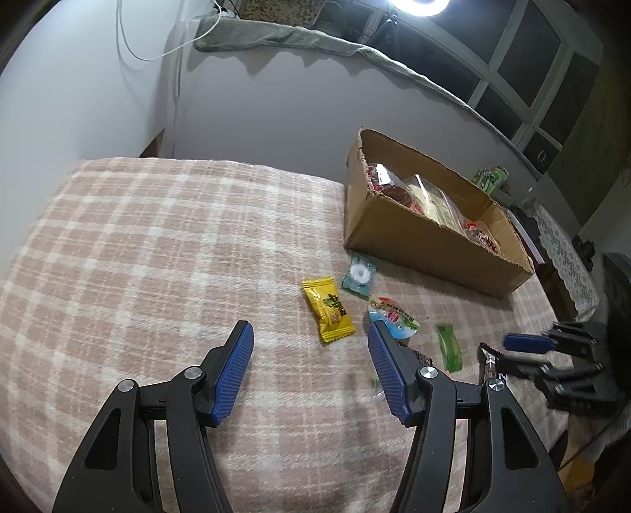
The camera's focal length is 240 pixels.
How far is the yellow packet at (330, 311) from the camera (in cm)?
17.8
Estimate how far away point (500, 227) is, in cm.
29.2
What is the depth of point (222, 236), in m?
0.19
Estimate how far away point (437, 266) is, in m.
0.22
